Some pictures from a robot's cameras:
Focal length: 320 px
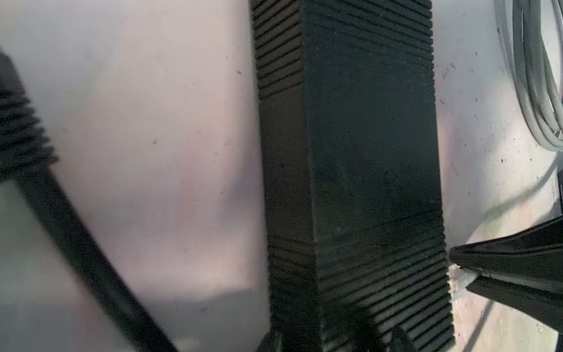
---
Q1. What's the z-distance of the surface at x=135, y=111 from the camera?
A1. 88mm

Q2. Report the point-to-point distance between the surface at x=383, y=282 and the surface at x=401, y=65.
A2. 69mm

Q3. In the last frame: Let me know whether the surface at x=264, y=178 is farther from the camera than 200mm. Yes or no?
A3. no

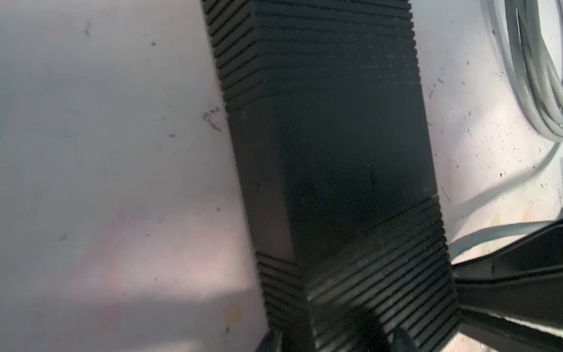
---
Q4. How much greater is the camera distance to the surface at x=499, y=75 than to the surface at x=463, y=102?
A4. 26mm

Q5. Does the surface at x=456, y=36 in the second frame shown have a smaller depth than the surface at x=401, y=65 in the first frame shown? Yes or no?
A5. no

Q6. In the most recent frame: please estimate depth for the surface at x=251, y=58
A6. 83mm

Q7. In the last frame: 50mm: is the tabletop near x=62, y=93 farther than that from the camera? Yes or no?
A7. yes

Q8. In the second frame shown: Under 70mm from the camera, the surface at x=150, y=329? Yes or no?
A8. no

